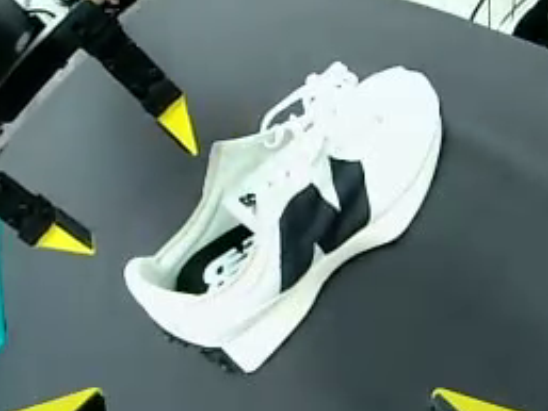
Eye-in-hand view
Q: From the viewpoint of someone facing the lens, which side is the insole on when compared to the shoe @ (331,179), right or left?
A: Right
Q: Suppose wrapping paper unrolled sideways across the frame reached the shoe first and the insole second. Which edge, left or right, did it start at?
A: Right
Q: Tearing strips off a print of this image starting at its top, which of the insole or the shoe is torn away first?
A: The shoe
